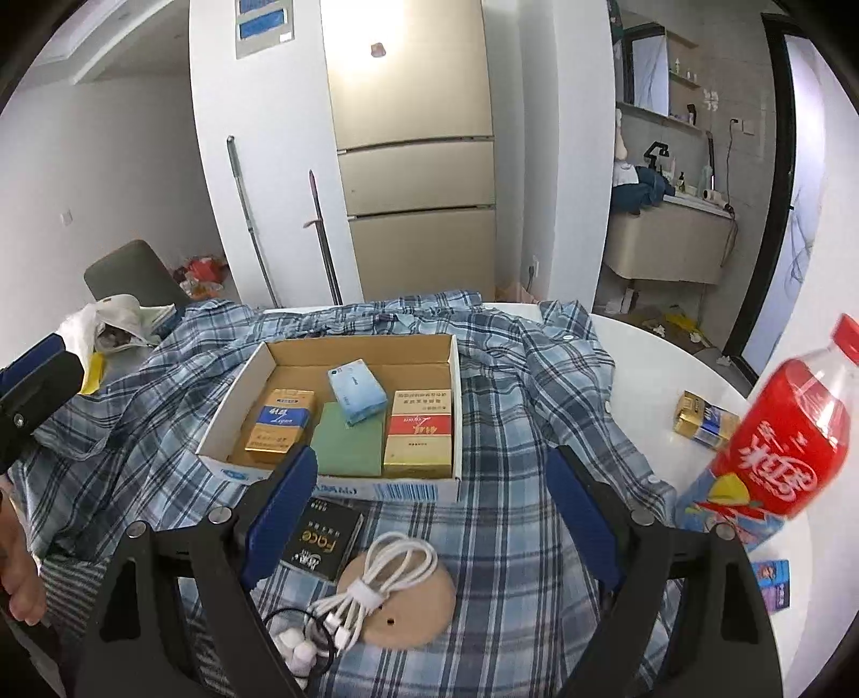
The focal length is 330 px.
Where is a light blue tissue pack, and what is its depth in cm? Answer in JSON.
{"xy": [359, 393], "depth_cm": 31.6}
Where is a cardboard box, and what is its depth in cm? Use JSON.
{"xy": [403, 362], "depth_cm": 39.2}
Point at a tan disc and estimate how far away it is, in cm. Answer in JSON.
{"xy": [416, 614], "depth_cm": 17.0}
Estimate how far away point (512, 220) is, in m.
1.595
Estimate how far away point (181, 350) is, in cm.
42.2
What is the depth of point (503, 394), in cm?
34.3
